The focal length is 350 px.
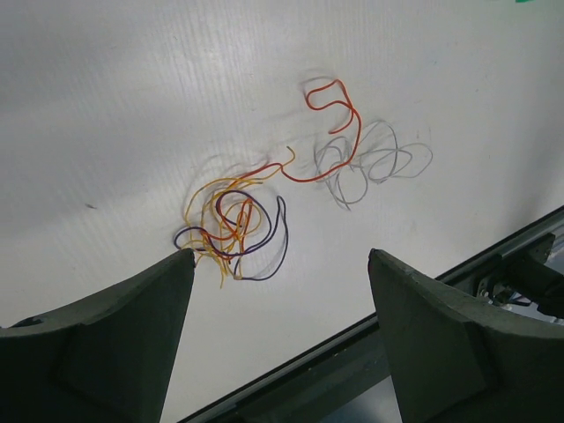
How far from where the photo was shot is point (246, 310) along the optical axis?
1.135ft

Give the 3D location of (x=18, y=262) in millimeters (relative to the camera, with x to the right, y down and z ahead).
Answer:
(-178, 30, 228)

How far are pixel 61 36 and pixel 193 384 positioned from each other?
324 mm

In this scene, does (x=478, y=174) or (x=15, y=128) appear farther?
(x=478, y=174)

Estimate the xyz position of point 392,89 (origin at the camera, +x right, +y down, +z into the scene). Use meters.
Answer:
(0.097, -0.115, 0.309)

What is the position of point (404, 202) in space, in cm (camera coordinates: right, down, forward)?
(13.5, -1.7, 38.7)

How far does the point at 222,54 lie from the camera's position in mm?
230

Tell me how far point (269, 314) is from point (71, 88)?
0.265 m

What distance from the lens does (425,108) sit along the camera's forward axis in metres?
0.339

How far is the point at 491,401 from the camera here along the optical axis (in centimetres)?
6.5

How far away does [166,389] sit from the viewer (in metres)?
0.118

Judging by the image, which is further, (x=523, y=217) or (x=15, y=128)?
(x=523, y=217)

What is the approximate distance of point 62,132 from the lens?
208 mm

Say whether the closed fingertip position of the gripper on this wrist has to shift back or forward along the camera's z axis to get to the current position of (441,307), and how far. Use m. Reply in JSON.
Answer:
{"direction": "back", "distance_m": 0.065}

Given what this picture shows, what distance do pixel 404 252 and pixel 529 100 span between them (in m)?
0.237

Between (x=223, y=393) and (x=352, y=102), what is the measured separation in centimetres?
33.7

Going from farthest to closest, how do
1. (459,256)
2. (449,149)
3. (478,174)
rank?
1. (459,256)
2. (478,174)
3. (449,149)

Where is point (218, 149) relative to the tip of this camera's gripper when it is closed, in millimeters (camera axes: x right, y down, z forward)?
(-48, -68, 109)

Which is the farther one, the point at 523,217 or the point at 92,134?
the point at 523,217

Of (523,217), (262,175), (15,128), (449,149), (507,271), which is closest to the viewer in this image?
(15,128)

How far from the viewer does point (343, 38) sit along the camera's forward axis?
10.44 inches

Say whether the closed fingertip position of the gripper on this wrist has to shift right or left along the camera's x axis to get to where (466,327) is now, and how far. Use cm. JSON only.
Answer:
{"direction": "right", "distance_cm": 3.9}

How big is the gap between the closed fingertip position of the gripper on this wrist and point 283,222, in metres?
0.169

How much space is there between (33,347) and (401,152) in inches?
13.61

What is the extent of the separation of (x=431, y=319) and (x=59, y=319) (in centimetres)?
8.8

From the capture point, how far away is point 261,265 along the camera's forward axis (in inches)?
12.96

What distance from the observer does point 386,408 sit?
61.1 centimetres
